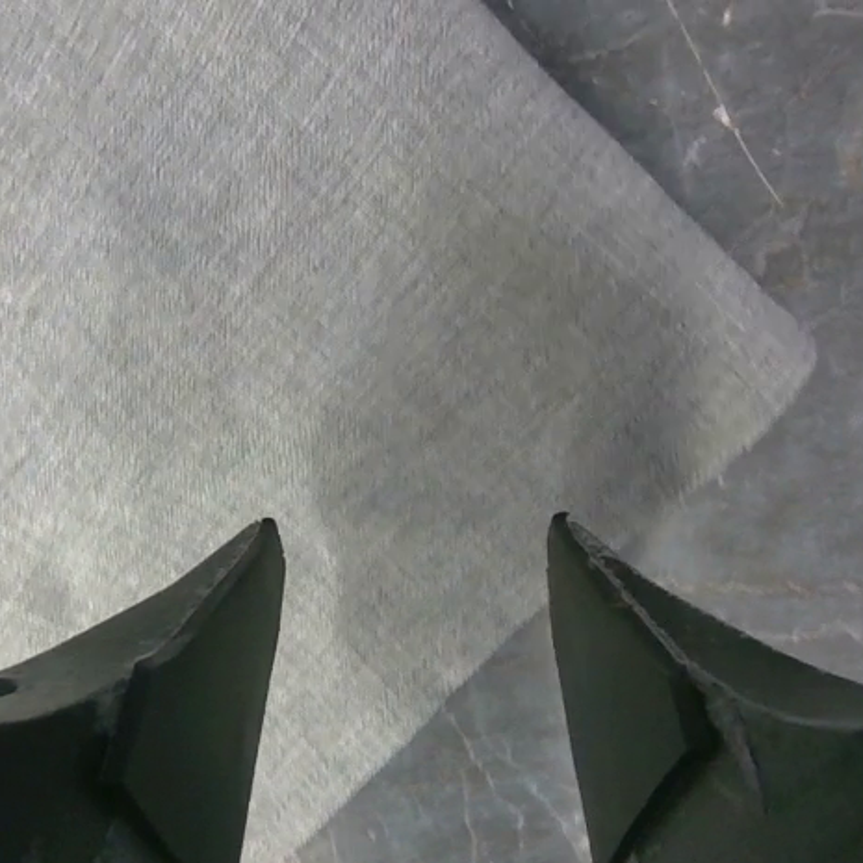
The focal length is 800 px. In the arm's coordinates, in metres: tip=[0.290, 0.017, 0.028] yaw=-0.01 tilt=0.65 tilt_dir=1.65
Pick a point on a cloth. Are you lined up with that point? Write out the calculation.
Cloth: pixel (128, 273)
Where the gripper would land if it went straight down: (422, 501)
Gap right in the picture ≈ -0.059 m
Gap up in the picture ≈ 0.047 m
Picture right, in the arm's axes = (cos(yaw), sin(yaw)) = (cos(-0.01), sin(-0.01)) = (1.000, -0.010)
Picture up, in the arm's axes = (-sin(yaw), cos(yaw)) = (0.010, 1.000)
Move = gap right * picture right + gap up * picture up = -0.059 * (1.000, -0.010) + 0.047 * (0.010, 1.000) = (-0.059, 0.048) m
Goal = tip + move = (0.290, 0.017) + (-0.059, 0.048) = (0.231, 0.065) m
Length of the move = sqrt((-0.059)^2 + 0.048^2) = 0.076 m
Lined up (within 0.02 m)? 0.076 >= 0.02, so no
